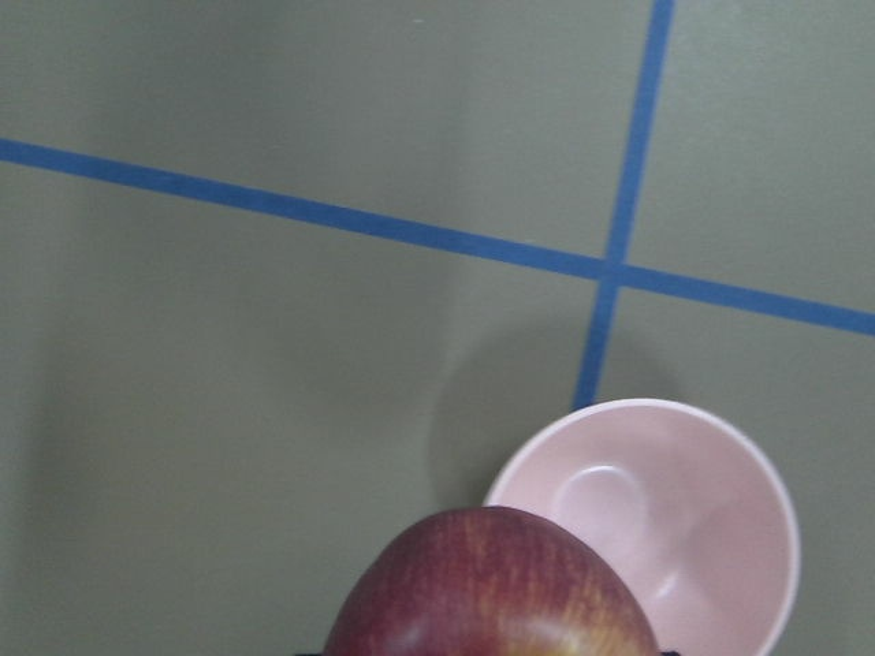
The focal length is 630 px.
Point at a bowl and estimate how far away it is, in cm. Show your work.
Location: (676, 498)
Edge pixels: (557, 421), (789, 612)
Size in the image = √((789 - 557)² + (612 - 421)²) = 301 px
True size ≈ 13.3 cm
Distance from the camera = focal length × true size / size in the image = 630 × 13.3 / 301 = 27.8 cm
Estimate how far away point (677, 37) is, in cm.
28.3
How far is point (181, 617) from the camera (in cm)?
29.5
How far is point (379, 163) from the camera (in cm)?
28.9
